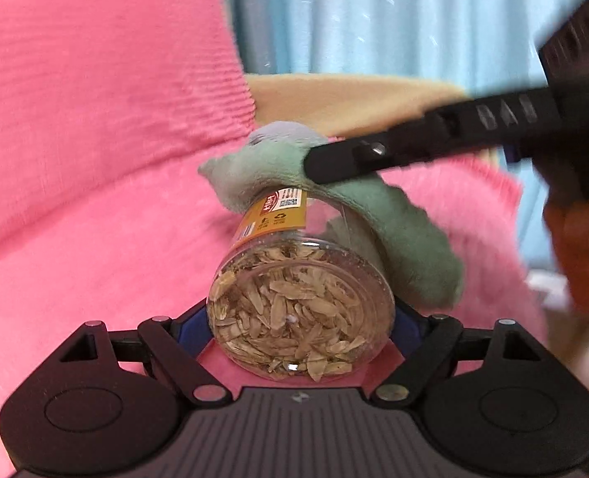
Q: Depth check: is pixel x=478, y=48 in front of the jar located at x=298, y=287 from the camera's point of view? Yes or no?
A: no
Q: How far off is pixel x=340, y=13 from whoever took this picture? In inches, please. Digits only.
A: 23
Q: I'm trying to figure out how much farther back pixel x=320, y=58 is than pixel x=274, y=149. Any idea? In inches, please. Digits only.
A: 20
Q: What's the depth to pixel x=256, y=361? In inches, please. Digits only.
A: 5
